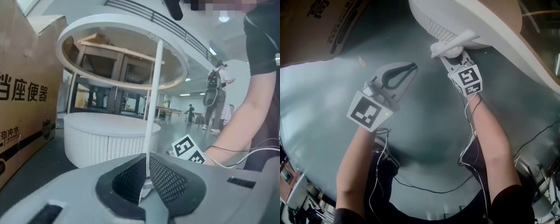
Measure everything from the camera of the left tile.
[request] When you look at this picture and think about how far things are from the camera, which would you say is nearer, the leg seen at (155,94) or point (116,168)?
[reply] point (116,168)
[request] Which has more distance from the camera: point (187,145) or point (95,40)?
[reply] point (95,40)
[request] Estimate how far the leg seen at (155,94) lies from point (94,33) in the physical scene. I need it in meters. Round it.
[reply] 0.86
